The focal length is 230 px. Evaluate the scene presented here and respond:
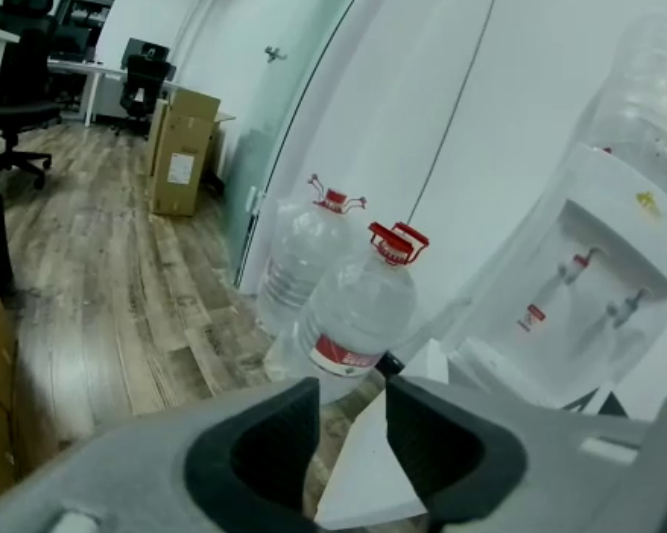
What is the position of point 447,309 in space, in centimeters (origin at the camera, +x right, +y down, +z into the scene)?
(34.5, 13.0, 63.8)

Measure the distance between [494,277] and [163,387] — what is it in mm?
778

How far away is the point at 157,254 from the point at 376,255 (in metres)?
0.93

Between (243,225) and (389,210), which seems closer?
(389,210)

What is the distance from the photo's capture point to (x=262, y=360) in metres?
0.68

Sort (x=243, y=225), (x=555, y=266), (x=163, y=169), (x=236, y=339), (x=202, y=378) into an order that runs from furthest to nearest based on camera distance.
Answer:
(x=163, y=169) → (x=243, y=225) → (x=236, y=339) → (x=202, y=378) → (x=555, y=266)

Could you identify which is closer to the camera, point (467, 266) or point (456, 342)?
point (456, 342)

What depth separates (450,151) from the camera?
1.941 ft

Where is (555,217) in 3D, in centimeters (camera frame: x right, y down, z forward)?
(33.6, -7.6, 25.5)

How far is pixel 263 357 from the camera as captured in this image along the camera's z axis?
69.5 centimetres

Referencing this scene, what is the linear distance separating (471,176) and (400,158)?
24.4cm

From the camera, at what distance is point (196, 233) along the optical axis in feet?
3.74

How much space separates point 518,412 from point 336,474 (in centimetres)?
60.4

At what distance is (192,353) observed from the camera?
602 mm

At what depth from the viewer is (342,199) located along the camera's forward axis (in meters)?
0.67

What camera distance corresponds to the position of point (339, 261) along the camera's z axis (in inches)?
21.26

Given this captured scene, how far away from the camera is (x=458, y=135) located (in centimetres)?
57.0

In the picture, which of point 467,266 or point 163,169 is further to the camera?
point 163,169

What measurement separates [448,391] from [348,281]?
16.22 inches

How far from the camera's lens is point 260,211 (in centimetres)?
75.3

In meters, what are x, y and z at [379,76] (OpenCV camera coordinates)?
(0.143, -0.655, 0.645)

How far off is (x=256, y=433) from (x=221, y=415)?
15mm

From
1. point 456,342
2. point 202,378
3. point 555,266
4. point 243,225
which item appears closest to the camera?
point 555,266
